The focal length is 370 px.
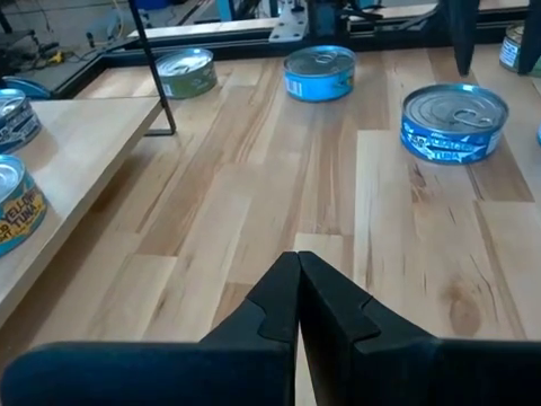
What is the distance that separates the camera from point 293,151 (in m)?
0.36

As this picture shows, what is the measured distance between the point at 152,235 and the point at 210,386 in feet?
0.93

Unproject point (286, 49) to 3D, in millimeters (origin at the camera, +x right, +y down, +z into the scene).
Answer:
(24, -223, 531)

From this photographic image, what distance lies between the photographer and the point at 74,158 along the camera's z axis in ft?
1.06

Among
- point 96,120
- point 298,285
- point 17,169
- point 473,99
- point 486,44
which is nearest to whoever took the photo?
point 298,285

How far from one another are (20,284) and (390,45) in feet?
1.67

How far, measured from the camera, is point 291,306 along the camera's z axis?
0.233 ft

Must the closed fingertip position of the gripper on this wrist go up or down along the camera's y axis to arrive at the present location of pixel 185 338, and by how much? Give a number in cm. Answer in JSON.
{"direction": "down", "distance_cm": 6.6}

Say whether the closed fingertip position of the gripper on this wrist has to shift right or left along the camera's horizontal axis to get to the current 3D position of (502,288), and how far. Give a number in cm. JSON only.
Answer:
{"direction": "right", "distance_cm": 13.5}

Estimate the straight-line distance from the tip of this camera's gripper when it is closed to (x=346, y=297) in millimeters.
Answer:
35

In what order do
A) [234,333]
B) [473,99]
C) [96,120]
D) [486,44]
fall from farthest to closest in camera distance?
[486,44] > [96,120] > [473,99] > [234,333]

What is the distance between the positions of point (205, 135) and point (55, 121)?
15.8 centimetres

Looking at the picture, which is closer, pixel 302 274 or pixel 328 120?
pixel 302 274

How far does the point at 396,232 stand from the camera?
27.0cm

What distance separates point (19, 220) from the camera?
0.800 ft

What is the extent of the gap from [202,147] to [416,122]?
213 mm

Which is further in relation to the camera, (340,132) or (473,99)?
(340,132)

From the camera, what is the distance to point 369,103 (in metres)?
0.41

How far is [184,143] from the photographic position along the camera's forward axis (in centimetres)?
40.1

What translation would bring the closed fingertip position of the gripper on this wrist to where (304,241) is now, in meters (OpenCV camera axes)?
(0.017, 0.009, 0.167)

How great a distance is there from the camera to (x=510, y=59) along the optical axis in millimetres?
419

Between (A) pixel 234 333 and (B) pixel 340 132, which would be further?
(B) pixel 340 132

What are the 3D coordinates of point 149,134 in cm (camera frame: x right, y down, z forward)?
(-14.0, -7.9, 42.2)

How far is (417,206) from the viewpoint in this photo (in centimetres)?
28.7

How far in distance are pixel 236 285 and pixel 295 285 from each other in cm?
18.1

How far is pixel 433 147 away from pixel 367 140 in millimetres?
66

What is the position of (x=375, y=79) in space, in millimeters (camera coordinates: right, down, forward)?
(131, -153, 454)
